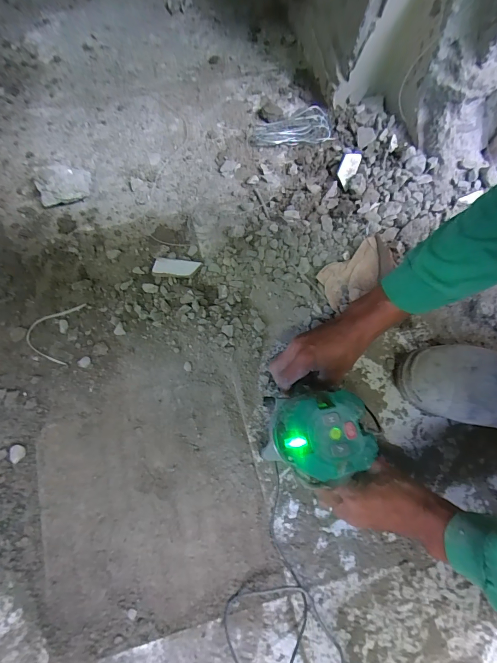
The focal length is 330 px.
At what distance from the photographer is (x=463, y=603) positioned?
432 mm

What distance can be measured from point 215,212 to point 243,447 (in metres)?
0.41

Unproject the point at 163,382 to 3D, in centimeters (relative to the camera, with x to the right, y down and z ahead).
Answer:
(-13.2, 8.0, 50.9)

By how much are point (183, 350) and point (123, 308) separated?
12.7 cm

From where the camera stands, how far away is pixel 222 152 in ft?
2.09

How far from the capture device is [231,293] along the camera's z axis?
53.3cm

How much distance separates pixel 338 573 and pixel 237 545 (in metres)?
0.14

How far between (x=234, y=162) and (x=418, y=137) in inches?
13.37

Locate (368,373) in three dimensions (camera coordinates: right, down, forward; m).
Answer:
(0.188, 0.065, 0.514)

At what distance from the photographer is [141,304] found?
54.2 cm

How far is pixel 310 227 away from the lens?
1.868 ft

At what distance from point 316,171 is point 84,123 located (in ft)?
1.61

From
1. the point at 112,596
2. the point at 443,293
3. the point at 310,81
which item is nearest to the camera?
the point at 443,293

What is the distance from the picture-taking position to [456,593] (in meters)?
0.43

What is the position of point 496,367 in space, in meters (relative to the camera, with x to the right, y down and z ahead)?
(0.351, 0.051, 0.465)

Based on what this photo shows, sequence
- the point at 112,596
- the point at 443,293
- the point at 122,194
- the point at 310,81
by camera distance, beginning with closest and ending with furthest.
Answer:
the point at 443,293 → the point at 112,596 → the point at 122,194 → the point at 310,81

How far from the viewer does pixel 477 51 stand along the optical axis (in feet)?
1.62

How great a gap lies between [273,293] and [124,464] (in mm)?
341

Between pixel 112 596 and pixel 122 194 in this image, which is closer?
pixel 112 596

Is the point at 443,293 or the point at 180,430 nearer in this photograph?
the point at 443,293

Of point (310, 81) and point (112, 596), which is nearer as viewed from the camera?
point (112, 596)

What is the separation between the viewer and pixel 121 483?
46.9 centimetres

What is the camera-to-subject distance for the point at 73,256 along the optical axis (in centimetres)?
57.6
